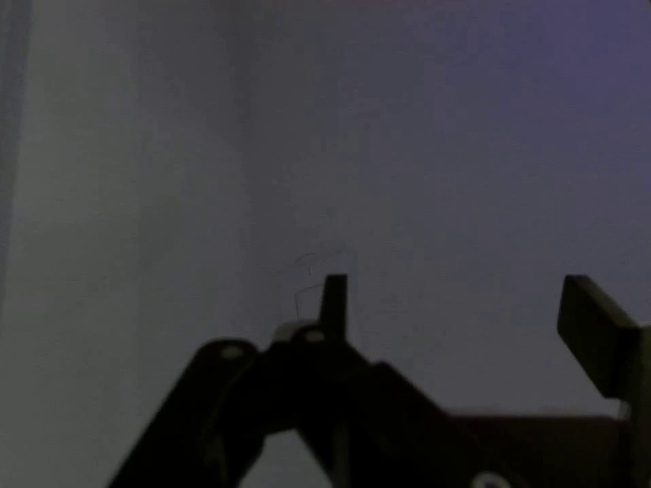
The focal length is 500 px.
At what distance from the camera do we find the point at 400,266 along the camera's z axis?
0.40m

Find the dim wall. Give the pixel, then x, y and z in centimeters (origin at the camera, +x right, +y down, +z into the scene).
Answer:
(466,169), at (11.4, -6.0, 39.3)

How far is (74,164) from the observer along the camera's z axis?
31.0 centimetres

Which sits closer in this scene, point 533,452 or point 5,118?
point 533,452

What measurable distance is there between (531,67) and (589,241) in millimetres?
150

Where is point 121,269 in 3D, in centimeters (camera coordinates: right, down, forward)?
(-12.6, 1.6, 31.8)

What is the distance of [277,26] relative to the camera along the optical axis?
0.51 m

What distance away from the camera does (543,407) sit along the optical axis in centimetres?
32.3

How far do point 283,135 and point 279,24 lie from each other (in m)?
0.13

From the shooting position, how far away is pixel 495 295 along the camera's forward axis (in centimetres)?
35.9

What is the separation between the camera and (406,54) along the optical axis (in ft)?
1.45

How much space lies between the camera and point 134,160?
1.170 ft

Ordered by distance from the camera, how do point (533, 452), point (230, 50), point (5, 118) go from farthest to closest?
point (230, 50) → point (5, 118) → point (533, 452)

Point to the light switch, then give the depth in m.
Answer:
[309, 303], 0.430 m

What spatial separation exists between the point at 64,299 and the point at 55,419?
6.2 centimetres

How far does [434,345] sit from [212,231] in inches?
7.88

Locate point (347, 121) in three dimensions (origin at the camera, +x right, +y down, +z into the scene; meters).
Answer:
(0.020, -0.111, 0.451)

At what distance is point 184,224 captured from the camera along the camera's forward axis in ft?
1.27

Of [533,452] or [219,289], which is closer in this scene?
[533,452]
